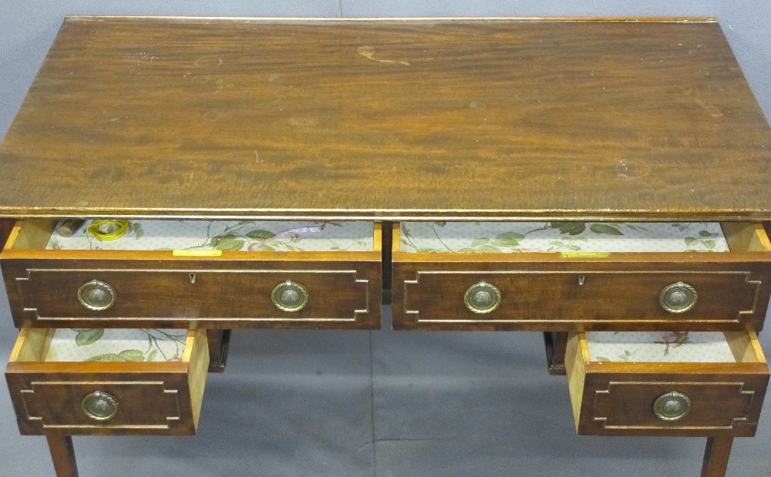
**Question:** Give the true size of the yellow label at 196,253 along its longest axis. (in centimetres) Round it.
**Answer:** 7 cm.

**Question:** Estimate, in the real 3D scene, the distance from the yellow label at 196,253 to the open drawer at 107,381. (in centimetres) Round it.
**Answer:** 25 cm.

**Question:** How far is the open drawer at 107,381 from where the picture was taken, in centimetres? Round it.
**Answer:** 251 cm.

